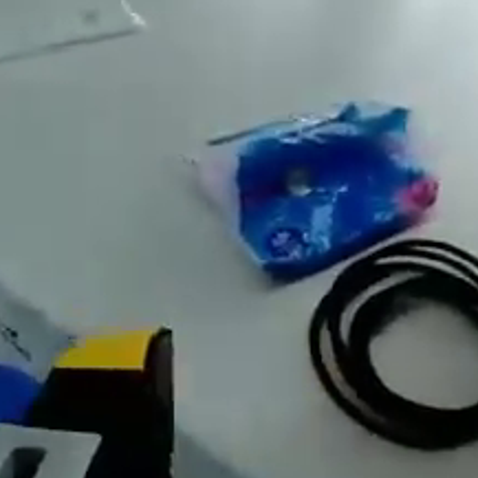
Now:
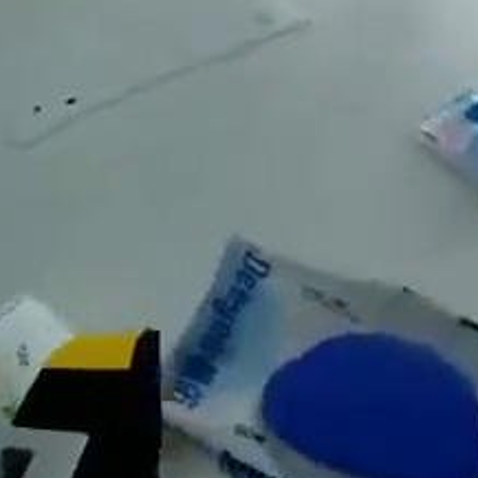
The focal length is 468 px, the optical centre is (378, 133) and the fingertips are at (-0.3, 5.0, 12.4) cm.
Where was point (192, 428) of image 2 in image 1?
out of view
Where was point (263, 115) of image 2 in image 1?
[45, 116]
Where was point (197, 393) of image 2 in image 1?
out of view
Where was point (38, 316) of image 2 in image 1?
out of view
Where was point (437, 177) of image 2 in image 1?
[195, 217]
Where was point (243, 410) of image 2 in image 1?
out of view
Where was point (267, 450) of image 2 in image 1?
out of view
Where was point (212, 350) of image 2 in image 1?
out of view
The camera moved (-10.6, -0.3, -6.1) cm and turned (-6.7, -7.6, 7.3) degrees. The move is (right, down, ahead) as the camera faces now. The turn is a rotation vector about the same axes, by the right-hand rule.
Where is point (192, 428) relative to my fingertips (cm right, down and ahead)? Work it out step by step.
In image 1: out of view, so can't triangulate
Depth by eye ≈ 17.2 cm
Right of the camera ≈ -8.6 cm
Down from the camera ≈ 13.6 cm
Offset = (right, down, depth) - fingertips = (-8.6, 13.6, 17.2) - (-0.3, 5.0, 12.4) = (-8.3, 8.6, 4.8) cm
Between the fingers? no
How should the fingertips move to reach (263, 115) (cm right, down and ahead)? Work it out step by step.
In image 1: (45, 116)
Lens distortion: too large to triangulate
Depth by eye ≈ 34.3 cm
Right of the camera ≈ -8.6 cm
Down from the camera ≈ -1.3 cm
Offset = (right, down, depth) - fingertips = (-8.6, -1.3, 34.3) - (-0.3, 5.0, 12.4) = (-8.3, -6.3, 21.9) cm
Between the fingers? no
